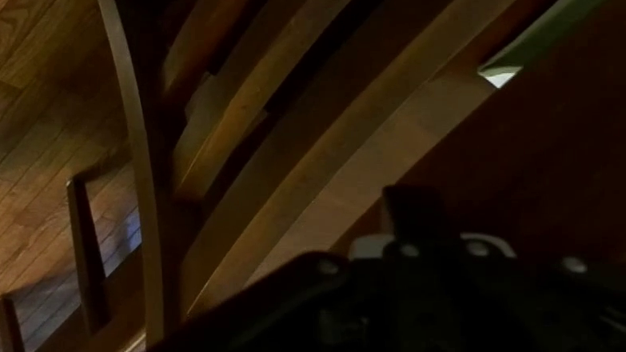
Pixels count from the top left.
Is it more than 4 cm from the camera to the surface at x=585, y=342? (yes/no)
yes
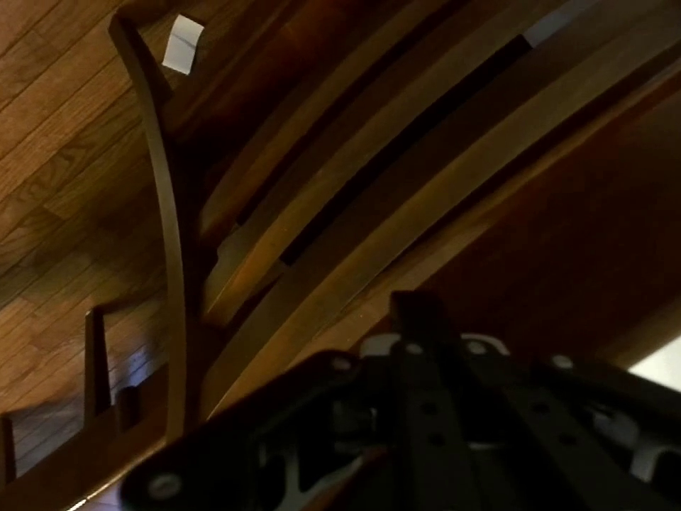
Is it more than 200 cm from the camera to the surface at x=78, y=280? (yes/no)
no
